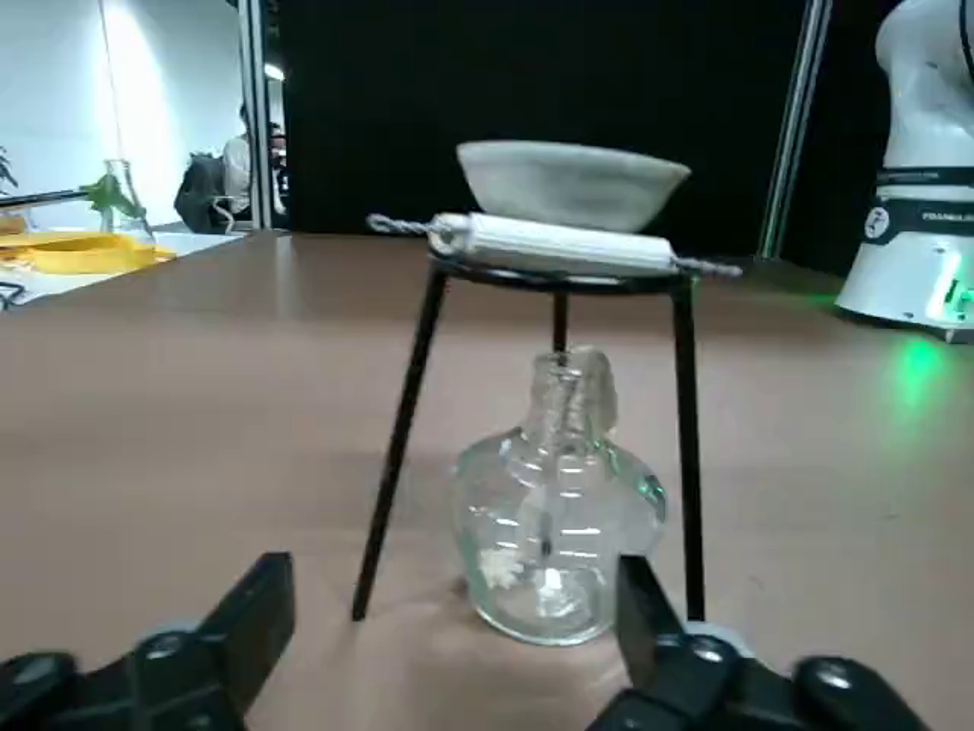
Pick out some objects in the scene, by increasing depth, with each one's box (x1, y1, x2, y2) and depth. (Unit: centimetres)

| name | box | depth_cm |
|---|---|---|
| white ceramic tube | [429, 213, 674, 270] | 14.5 |
| white ceramic bowl | [458, 140, 691, 231] | 14.6 |
| black metal tripod stand | [352, 251, 705, 621] | 15.3 |
| clear glass bottle | [452, 349, 667, 646] | 18.0 |
| yellow plastic object | [0, 231, 175, 274] | 78.3 |
| clear glass vase | [85, 160, 155, 245] | 101.4 |

